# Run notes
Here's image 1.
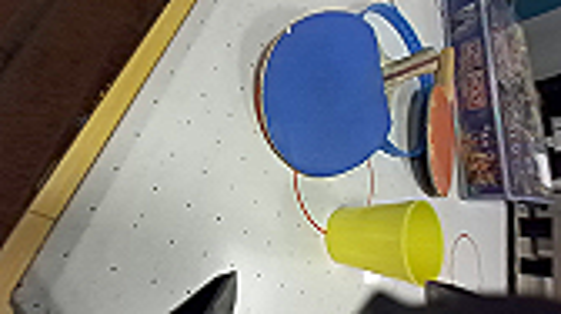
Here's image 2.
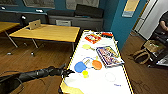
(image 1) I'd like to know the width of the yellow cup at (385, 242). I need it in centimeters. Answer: About 5.4 cm across.
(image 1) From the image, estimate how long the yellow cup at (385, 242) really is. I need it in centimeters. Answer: About 10.7 cm, I think.
